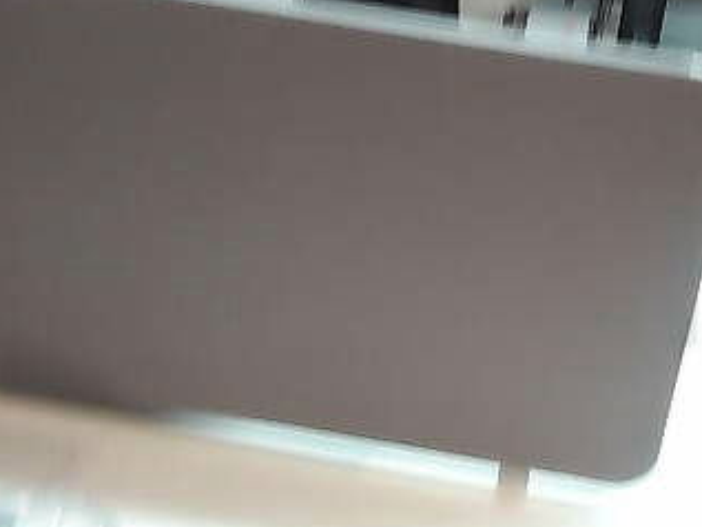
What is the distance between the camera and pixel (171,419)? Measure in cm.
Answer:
82 centimetres
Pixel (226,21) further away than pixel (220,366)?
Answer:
No
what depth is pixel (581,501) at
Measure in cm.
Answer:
74 centimetres
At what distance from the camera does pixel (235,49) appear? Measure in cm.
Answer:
64 centimetres
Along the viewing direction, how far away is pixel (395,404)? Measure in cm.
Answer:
73 centimetres
